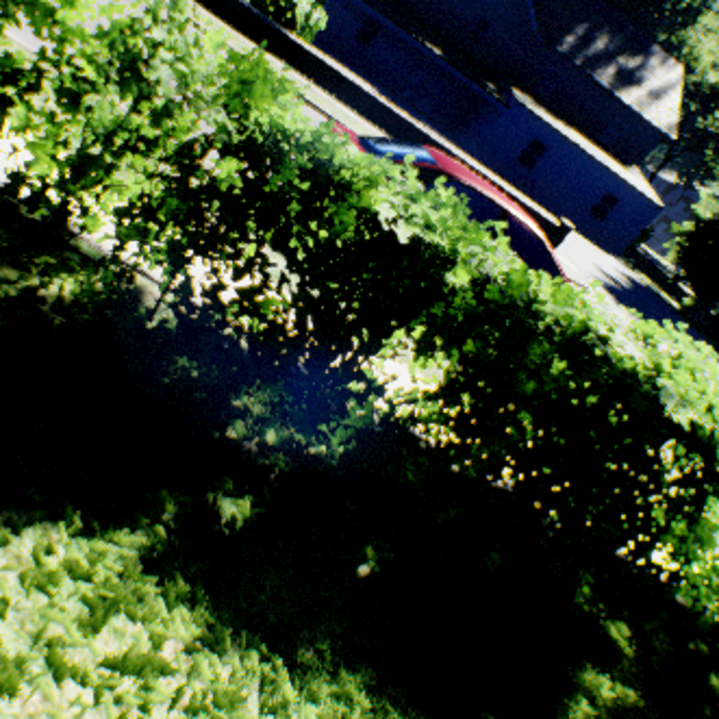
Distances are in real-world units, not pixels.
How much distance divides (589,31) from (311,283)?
138 feet

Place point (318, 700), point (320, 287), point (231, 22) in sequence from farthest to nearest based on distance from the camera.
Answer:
1. point (231, 22)
2. point (320, 287)
3. point (318, 700)

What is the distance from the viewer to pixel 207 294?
395cm

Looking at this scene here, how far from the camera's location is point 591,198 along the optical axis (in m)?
36.3

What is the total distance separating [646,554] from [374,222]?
3.04 metres

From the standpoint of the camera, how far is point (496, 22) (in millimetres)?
36048

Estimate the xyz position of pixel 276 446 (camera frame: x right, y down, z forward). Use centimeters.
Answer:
(-52, 50, 445)

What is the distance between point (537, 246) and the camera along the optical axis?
795cm

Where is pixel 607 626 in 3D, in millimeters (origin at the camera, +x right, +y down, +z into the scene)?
(1707, 1784, 5322)

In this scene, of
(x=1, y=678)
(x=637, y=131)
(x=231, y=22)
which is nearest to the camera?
(x=1, y=678)

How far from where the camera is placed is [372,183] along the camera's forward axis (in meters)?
3.59

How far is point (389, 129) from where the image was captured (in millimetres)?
19330

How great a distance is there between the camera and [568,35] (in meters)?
37.6

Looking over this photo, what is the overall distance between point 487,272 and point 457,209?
608 millimetres

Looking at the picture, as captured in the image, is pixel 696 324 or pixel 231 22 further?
pixel 696 324

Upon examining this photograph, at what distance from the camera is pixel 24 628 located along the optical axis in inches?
104

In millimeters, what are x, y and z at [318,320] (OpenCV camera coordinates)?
(-244, -258, 4027)

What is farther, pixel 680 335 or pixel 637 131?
pixel 637 131

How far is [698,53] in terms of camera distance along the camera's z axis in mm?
46264

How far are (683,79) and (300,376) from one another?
157ft

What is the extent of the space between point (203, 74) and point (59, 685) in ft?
8.85

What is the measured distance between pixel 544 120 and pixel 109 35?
3351cm

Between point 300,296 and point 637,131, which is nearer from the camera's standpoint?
point 300,296
